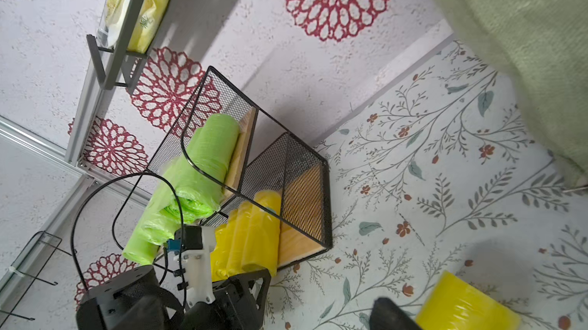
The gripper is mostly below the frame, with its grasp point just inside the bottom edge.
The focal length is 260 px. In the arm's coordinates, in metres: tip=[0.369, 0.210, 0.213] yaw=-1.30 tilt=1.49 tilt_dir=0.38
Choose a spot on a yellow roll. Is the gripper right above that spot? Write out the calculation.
Yellow roll: pixel (472, 326)
Going straight down, the gripper lands: below the image
Error right in the image ≈ 0.016 m
Error up in the image ≈ 0.037 m
Image right, in the arm's axes = (cos(yaw), sin(yaw)) = (cos(-1.30), sin(-1.30)) = (0.267, -0.964)
Image up, in the arm's axes = (-sin(yaw), cos(yaw)) = (0.964, 0.267)
Move = error right × image right + error up × image up = 0.016 × (0.267, -0.964) + 0.037 × (0.964, 0.267) = (0.040, -0.006) m
New position = tip + move = (0.369, 0.210) + (0.040, -0.006) = (0.409, 0.204) m
Length of the move = √(0.040² + (-0.006)²) = 0.040 m
Lined up (within 0.02 m)? 0.040 ≥ 0.02, so no
